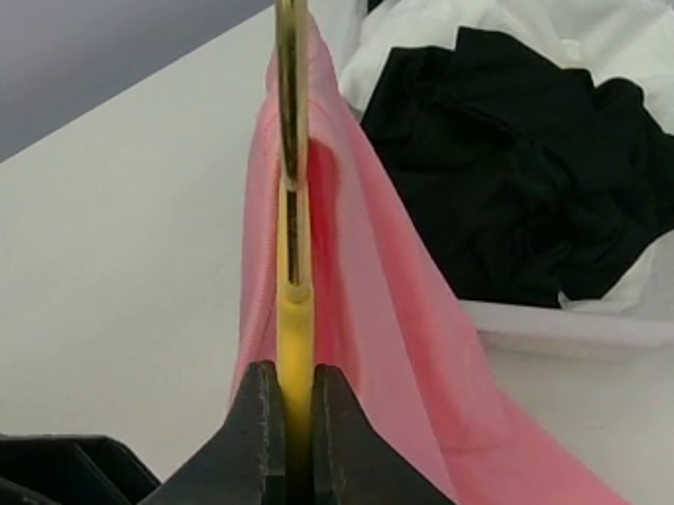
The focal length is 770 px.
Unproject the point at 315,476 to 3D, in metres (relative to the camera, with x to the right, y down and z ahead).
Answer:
(-0.003, 0.027, 0.090)

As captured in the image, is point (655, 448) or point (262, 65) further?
point (262, 65)

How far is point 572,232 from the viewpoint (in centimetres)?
46.5

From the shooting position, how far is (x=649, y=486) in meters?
0.463

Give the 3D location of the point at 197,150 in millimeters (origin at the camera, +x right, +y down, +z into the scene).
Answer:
(-113, -82, 625)

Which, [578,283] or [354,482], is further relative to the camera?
[578,283]

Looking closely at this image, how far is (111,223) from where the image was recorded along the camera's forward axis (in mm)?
585

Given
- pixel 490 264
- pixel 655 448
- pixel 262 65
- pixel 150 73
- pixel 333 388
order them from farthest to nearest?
1. pixel 150 73
2. pixel 262 65
3. pixel 655 448
4. pixel 490 264
5. pixel 333 388

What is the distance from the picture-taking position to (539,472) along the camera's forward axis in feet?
1.531

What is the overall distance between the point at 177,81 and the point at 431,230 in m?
0.335

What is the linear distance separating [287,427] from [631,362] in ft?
1.481

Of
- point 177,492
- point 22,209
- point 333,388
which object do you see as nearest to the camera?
point 177,492

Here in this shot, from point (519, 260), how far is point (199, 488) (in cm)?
39.6

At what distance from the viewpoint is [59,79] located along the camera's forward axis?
26.57 inches

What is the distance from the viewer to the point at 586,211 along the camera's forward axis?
46.2cm

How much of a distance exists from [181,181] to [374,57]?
0.193 meters

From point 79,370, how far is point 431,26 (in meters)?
0.325

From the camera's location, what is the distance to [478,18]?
49.8 centimetres

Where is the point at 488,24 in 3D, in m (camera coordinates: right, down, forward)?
(0.096, -0.145, 0.501)

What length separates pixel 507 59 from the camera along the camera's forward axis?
46.1 cm

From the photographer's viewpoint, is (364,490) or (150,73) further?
(150,73)

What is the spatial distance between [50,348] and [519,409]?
31.8 centimetres

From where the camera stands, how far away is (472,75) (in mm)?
460
